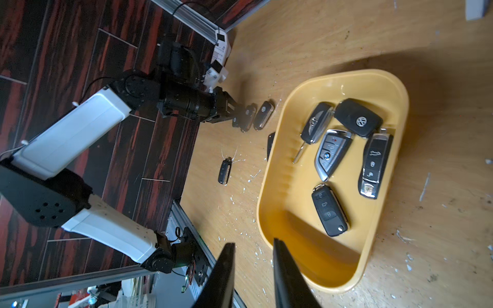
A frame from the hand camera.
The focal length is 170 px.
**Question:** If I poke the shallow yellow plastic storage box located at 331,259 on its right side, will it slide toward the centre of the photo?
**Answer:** yes

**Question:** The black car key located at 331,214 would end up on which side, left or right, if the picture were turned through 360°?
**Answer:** right

